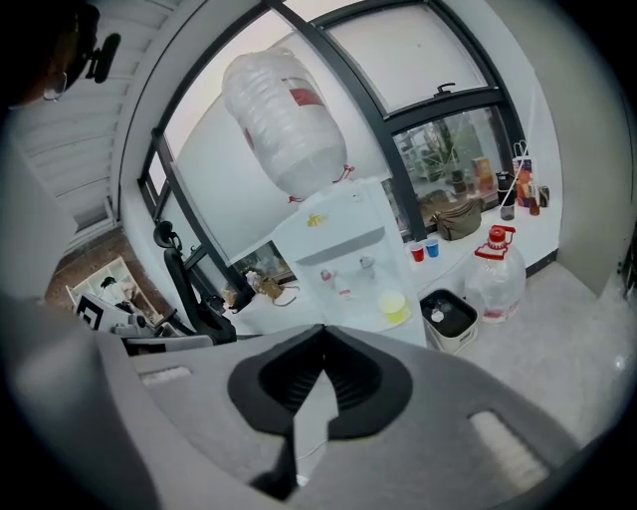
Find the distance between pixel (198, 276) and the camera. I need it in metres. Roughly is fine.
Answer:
about 1.83 m
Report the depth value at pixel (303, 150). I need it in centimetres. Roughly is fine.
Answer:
about 31 cm
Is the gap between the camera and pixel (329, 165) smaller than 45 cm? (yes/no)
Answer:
yes
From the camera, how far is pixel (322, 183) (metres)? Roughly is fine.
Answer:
about 0.37 m
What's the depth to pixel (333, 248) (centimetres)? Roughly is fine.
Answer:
about 36 cm
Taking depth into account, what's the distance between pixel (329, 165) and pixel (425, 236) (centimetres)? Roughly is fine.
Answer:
about 75 cm
